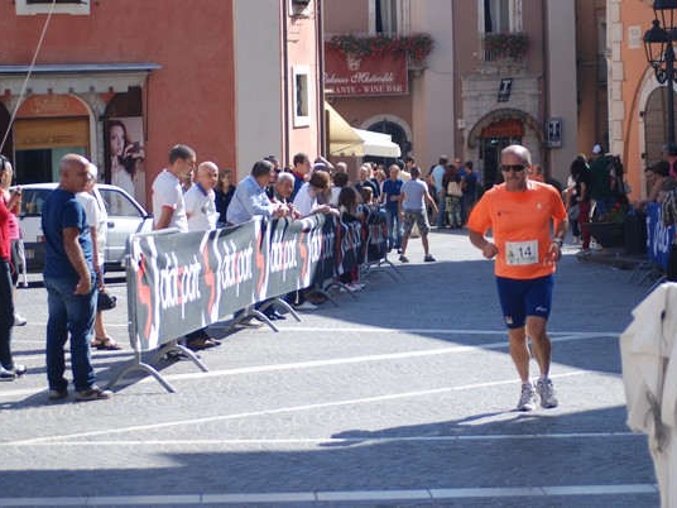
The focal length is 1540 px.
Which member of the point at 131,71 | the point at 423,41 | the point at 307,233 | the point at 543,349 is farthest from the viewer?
the point at 423,41

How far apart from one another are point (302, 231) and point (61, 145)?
14.4 metres

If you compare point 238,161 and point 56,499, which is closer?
point 56,499

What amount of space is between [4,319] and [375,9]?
3983 centimetres

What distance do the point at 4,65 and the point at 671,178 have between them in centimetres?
1654

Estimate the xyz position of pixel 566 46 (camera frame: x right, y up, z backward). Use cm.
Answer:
(754, 687, -5084)

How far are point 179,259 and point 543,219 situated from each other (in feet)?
11.8

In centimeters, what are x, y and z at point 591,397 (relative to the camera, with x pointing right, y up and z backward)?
(181, -103, -1099)

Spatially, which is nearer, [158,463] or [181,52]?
[158,463]

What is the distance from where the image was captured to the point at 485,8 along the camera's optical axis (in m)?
51.0

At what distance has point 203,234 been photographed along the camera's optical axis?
13685 mm

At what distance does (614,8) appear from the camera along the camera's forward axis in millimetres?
35724

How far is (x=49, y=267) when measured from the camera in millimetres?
11282

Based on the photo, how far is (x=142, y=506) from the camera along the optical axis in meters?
7.65

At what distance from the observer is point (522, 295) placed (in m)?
10.5

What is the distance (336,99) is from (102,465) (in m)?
42.7

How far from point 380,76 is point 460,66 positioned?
105 inches

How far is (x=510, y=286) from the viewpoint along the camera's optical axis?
10.5 meters

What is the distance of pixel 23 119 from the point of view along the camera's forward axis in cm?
3120

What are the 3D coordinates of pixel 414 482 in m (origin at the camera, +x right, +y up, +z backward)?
(0.41, -1.21, -8.17)

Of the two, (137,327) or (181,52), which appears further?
(181,52)

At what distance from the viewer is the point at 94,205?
13.8 m

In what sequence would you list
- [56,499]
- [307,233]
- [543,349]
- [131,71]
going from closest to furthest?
[56,499], [543,349], [307,233], [131,71]
